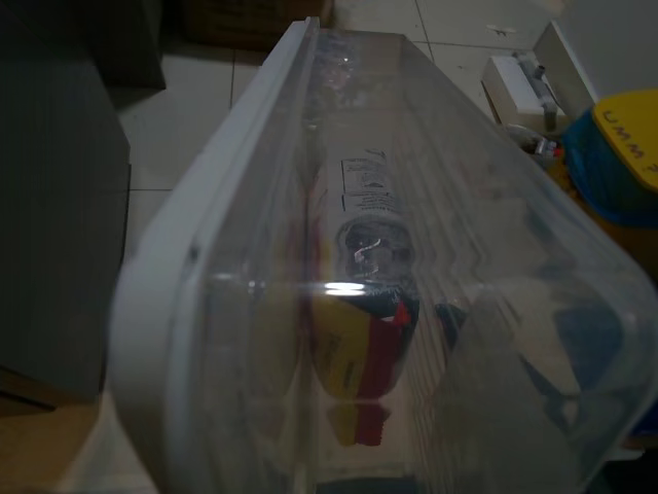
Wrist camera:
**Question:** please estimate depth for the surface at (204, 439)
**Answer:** Roughly 11.3 cm.

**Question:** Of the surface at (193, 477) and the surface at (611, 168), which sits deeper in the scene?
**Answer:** The surface at (611, 168).

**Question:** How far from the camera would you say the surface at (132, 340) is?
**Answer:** Roughly 9.4 cm.

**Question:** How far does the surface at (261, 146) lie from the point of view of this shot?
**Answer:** Roughly 11.3 cm.

